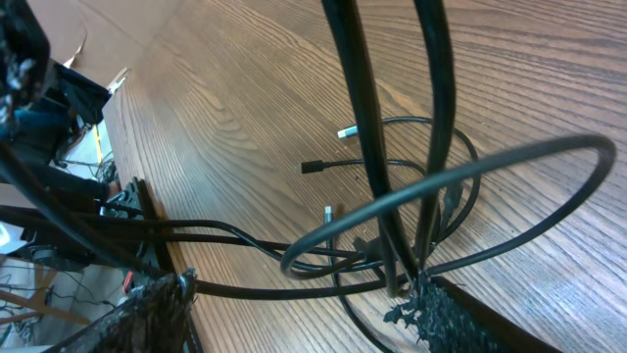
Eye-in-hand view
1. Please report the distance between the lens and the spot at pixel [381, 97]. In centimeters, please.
35.5 cm
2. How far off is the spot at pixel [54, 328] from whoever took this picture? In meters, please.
1.992 m
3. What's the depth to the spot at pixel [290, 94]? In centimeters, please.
44.2 cm
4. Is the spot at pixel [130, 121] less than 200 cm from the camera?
Yes
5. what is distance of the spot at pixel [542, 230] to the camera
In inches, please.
9.2 in
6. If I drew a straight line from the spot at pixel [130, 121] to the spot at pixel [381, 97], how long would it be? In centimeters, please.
60.3 cm
